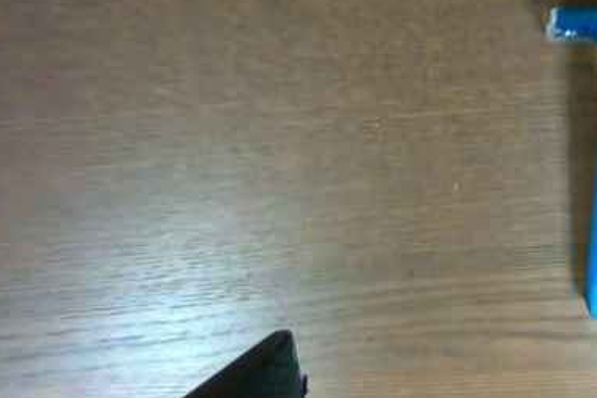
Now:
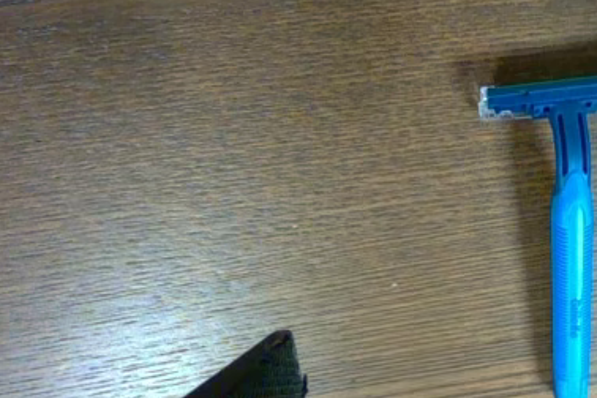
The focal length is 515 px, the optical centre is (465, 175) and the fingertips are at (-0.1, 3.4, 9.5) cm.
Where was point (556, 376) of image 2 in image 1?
[589, 281]
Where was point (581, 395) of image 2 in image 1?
out of view
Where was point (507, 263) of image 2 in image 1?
[556, 174]
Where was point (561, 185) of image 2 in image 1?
out of view
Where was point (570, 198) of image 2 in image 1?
out of view
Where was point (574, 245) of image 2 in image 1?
out of view
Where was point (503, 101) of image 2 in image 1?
[569, 22]
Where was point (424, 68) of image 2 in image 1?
out of view
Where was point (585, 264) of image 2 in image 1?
out of view
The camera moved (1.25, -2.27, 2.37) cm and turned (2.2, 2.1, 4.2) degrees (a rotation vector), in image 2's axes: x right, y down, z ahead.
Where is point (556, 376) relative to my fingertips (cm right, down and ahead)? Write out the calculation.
Same point in image 1: (589, 281)
Lens distortion: small
With the camera's turn undone = (589, 281) rotated by (-2.2, -2.1, -4.2) degrees = (578, 292)
Shift in y = 292 - 376 = -84 px
Pixels from centre = 292 - 175 = 117 px
Depth = (focal length × move down - pixels from centre × move ahead) / shift = (515 × (-2.27) - 117 × 2.37) / (-84) = (-1169.05 - 277.29) / (-84) = -1446.34 / (-84) = 17.2 cm
Right of the camera = (x - centre x) × depth / focal length = (556 - 465) × 17.2 / 515 = 3.0 cm
Down from the camera = (y - centre y) × depth / focal length = (376 - 175) × 17.2 / 515 = 6.7 cm
Offset = (right, down, depth) - fingertips = (3.0, 6.7, 17.2) - (-0.1, 3.4, 9.5) = (3.1, 3.3, 7.7) cm
Between the fingers? no
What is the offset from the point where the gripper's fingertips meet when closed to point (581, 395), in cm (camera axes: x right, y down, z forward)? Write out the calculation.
Same point in image 1: out of view, so can't triangulate
Estimated depth ≈ 16.8 cm
Right of the camera = (x - centre x) × depth / focal length = (581 - 465) × 16.8 / 515 = 3.8 cm
Down from the camera = (y - centre y) × depth / focal length = (395 - 175) × 16.8 / 515 = 7.2 cm
Offset = (right, down, depth) - fingertips = (3.8, 7.2, 16.8) - (-0.1, 3.4, 9.5) = (3.9, 3.8, 7.3) cm
Between the fingers? no
